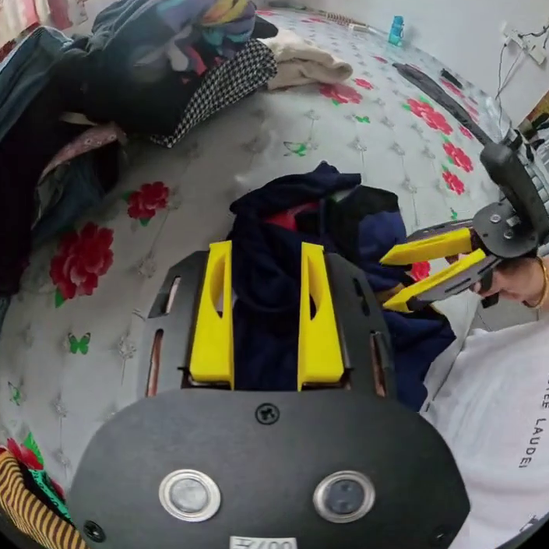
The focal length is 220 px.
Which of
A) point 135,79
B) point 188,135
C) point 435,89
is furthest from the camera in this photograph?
point 435,89

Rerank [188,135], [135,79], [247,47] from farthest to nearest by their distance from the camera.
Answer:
1. [188,135]
2. [247,47]
3. [135,79]

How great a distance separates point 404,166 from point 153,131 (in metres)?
0.55

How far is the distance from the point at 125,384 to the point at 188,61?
0.49 meters

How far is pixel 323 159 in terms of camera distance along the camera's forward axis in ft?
1.31

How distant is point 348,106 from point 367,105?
8.0 centimetres

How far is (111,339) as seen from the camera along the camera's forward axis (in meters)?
0.27

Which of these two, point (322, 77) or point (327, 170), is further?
point (322, 77)

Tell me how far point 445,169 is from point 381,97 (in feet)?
1.10

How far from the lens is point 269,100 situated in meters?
0.45

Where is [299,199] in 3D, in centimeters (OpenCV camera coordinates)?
(4.2, -12.6, 35.5)

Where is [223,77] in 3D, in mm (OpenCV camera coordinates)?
(-99, -367, 299)

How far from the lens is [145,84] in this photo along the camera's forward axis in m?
0.21

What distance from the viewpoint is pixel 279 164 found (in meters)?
0.39

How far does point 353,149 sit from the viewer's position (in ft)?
1.37

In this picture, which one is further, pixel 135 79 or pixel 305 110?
pixel 305 110

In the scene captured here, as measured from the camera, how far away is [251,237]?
1.077ft

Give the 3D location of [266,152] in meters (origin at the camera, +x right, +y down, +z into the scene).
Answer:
(-0.016, -0.242, 0.392)

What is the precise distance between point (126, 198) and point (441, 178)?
733mm

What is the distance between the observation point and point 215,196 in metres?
0.35

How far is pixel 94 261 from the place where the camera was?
0.30 metres

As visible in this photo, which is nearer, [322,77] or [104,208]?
[104,208]

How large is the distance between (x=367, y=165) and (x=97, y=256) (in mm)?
556
